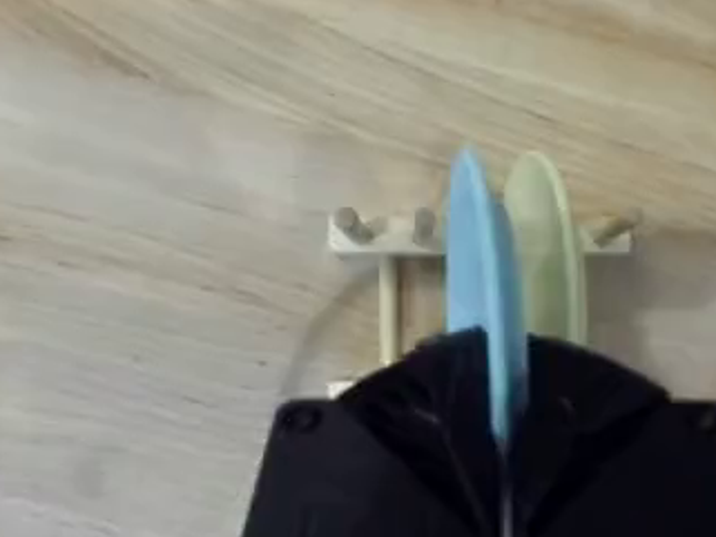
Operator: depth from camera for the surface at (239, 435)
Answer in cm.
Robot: 35.2
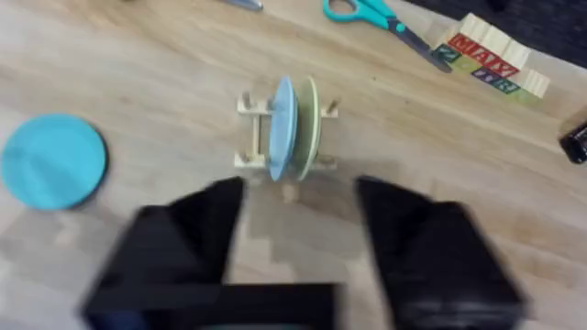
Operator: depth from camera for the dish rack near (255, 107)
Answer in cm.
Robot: 41.4
